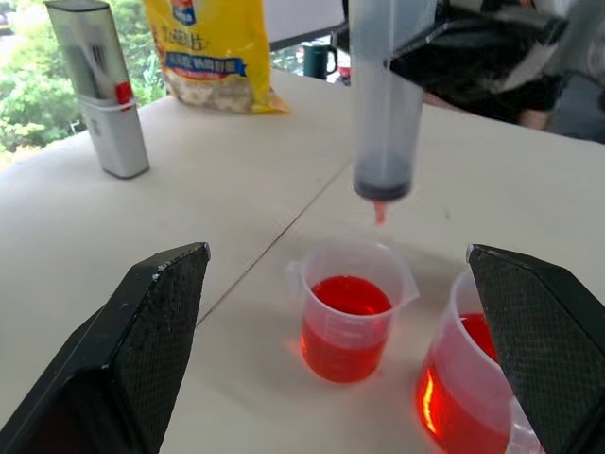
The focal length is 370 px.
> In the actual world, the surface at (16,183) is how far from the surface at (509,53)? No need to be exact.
0.52 meters
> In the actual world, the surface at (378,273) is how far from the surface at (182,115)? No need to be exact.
0.47 meters
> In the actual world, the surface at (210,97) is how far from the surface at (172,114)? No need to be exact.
0.07 meters
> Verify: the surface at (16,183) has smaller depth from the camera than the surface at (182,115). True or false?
true
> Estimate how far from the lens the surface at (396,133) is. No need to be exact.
0.19 meters
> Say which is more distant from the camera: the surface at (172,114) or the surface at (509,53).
the surface at (172,114)
